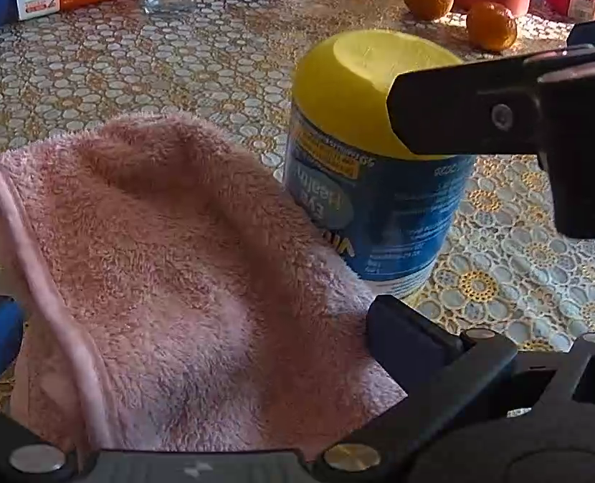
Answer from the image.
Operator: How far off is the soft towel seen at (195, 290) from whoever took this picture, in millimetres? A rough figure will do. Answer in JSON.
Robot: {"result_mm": 153}
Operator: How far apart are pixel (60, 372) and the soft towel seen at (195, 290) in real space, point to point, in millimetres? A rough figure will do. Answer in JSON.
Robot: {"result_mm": 46}
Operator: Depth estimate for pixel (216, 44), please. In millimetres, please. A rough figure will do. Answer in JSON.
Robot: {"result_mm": 399}
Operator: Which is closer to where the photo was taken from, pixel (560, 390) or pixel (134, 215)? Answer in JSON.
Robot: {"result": "pixel (560, 390)"}
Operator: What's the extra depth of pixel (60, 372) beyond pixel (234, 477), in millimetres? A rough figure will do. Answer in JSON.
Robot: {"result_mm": 62}
